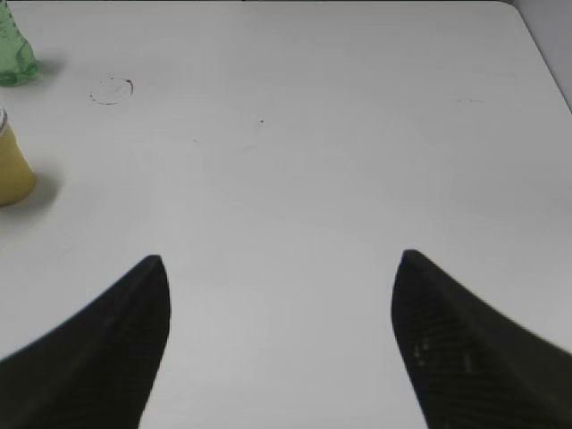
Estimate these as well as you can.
<question>What's the camera's distance to the spot at (58, 219)?
[A] 1301 mm
[B] 732 mm
[C] 2313 mm
[D] 411 mm</question>
<answer>D</answer>
<question>What's the camera's distance to the spot at (46, 118)?
[A] 904 mm
[B] 498 mm</question>
<answer>B</answer>
<question>What's the camera's distance to the cup @ (11, 174)?
[A] 407 mm
[B] 676 mm</question>
<answer>A</answer>
<question>What's the camera's distance to the spot at (146, 40)?
[A] 340 mm
[B] 588 mm</question>
<answer>B</answer>
<question>What's the camera's distance to the spot at (140, 407)?
[A] 99 mm
[B] 50 mm
[C] 25 mm</question>
<answer>A</answer>
<question>What's the camera's distance to the spot at (188, 36)?
[A] 874 mm
[B] 593 mm</question>
<answer>B</answer>
<question>What's the depth of the spot at (266, 244) in this frame?
[A] 1698 mm
[B] 811 mm
[C] 185 mm
[D] 387 mm</question>
<answer>D</answer>
<question>Give me the depth of the spot at (24, 182).
[A] 424 mm
[B] 227 mm</question>
<answer>A</answer>
